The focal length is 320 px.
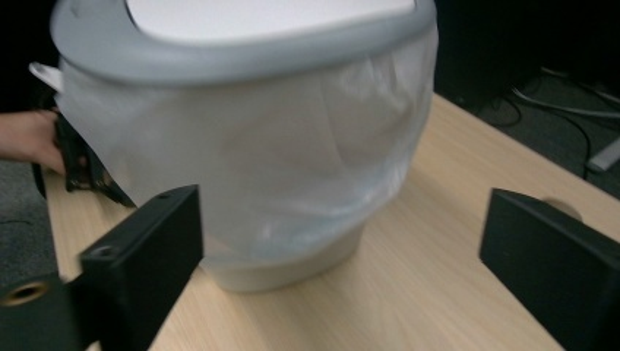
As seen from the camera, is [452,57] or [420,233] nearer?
[420,233]

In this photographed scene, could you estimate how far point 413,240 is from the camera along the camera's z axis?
14.11 inches

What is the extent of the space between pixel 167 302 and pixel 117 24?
135 millimetres

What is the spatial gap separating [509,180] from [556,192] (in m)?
0.057

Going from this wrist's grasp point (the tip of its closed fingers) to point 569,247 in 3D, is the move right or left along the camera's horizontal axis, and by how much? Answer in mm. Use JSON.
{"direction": "right", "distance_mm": 45}

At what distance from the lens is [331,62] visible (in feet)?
0.460

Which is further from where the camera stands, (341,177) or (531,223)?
(341,177)

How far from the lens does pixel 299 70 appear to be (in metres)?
0.138

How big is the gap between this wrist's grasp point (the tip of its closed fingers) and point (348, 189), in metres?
0.091

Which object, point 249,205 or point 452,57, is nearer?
point 249,205

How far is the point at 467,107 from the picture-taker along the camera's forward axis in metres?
1.627

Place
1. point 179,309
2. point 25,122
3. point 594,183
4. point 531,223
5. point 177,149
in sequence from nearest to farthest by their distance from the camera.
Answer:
point 531,223, point 177,149, point 179,309, point 25,122, point 594,183

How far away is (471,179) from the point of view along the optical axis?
425 millimetres

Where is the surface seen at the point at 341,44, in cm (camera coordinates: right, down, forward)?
(1.4, -5.8, 14.0)

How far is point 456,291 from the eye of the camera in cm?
31.9

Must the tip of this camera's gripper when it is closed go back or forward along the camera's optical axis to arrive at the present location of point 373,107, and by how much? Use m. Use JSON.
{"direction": "forward", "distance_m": 0.050}

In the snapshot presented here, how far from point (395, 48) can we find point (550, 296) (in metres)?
0.122

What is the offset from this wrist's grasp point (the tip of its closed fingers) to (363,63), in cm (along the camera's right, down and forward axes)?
(1.6, -5.8, 3.5)

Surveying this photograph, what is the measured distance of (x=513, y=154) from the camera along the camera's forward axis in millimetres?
460

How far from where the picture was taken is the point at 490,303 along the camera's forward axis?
312 millimetres

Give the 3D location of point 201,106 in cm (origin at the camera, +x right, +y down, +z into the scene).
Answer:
(-4.7, -3.0, 13.7)

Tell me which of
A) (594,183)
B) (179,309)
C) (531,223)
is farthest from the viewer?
(594,183)

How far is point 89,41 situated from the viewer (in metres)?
0.139

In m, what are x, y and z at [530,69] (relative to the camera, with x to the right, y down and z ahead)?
(1.216, -0.583, 1.738)

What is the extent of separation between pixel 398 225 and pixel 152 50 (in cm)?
31.4

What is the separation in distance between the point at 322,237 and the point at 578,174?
5.320 feet

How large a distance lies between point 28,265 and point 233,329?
1.182 meters
